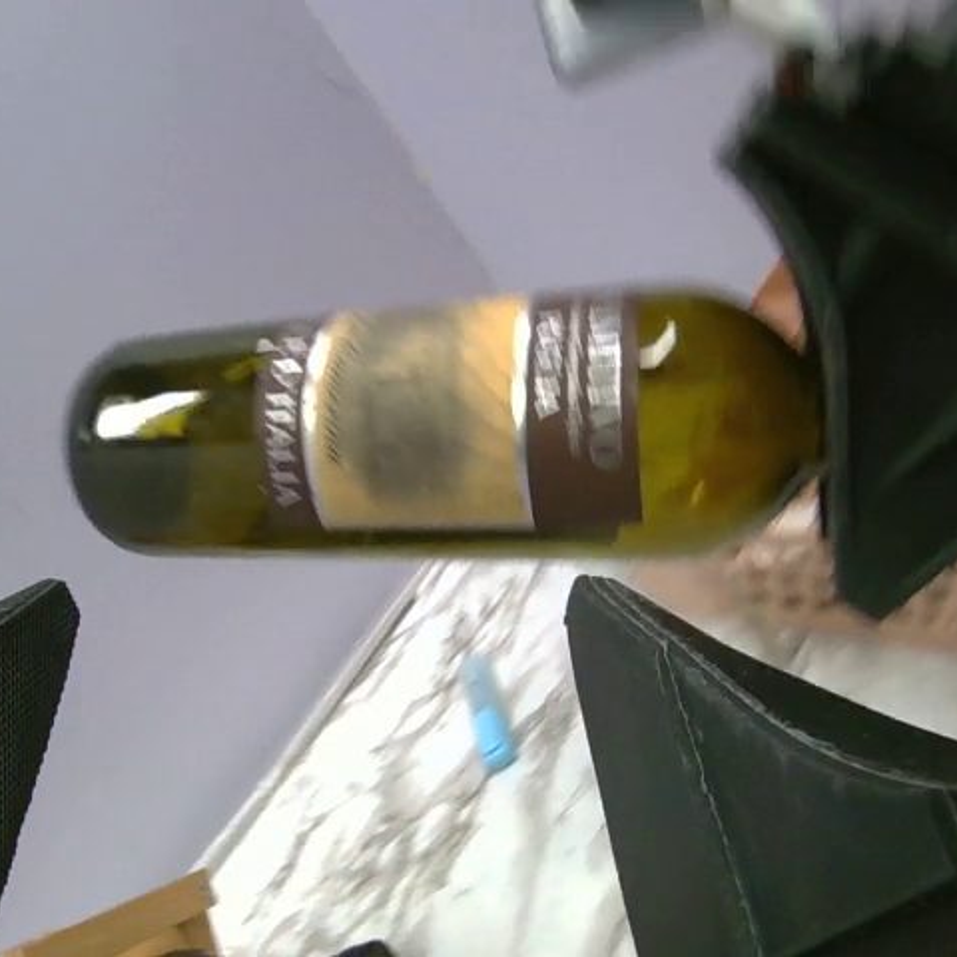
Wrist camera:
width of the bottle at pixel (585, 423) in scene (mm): 67
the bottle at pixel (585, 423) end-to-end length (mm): 208
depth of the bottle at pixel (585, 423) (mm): 209
